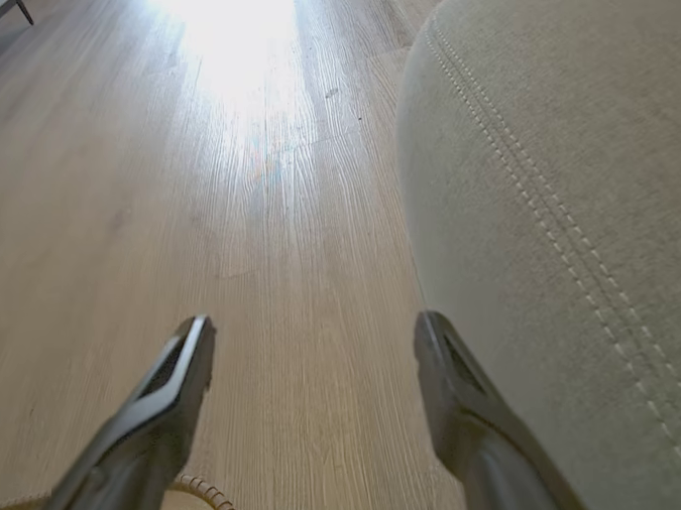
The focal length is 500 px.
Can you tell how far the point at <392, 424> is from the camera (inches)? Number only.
19.7
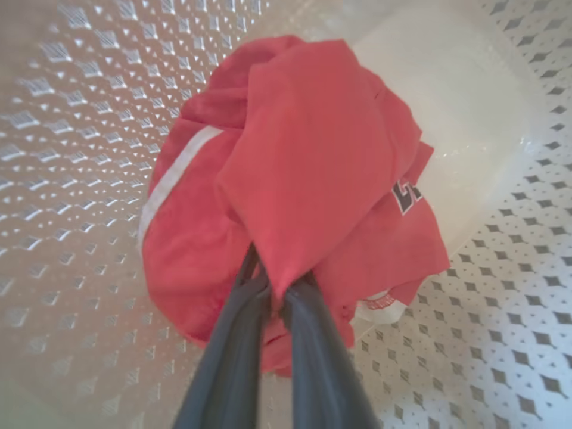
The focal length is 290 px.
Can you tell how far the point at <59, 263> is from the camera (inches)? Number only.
5.2
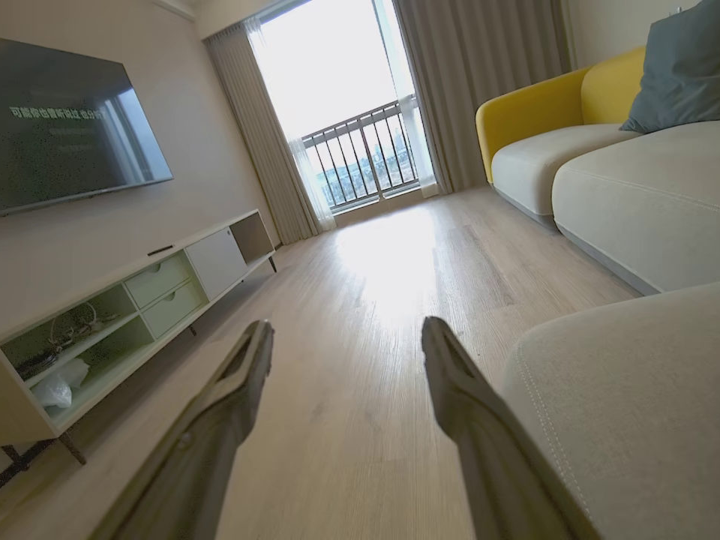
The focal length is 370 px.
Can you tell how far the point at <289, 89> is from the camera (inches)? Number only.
131.8
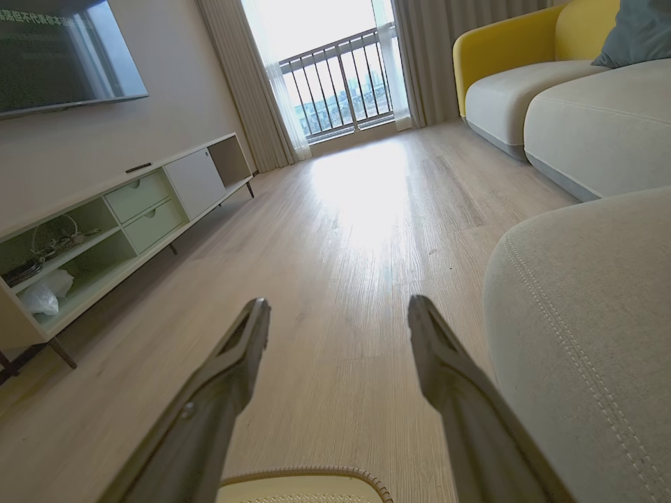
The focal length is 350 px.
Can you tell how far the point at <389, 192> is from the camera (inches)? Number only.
70.9
